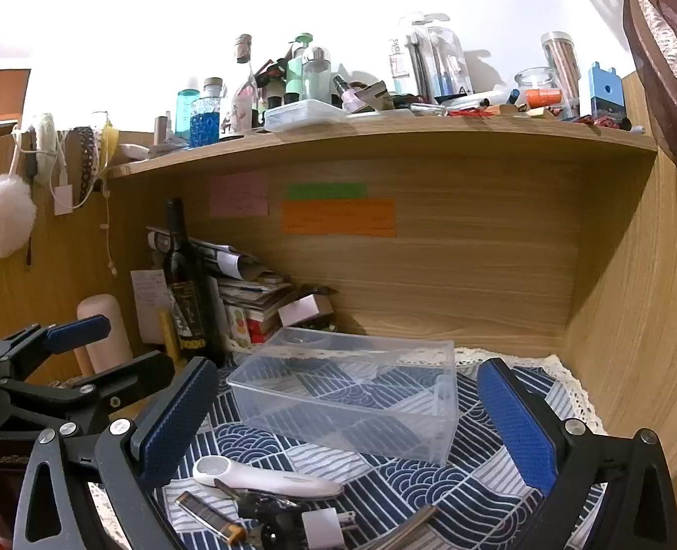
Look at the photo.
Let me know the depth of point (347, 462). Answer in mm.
about 291 millimeters
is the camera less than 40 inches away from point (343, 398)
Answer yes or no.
yes
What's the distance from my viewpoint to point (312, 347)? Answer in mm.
about 483 millimeters
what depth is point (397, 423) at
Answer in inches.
about 10.8 inches
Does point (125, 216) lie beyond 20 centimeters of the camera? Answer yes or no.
yes
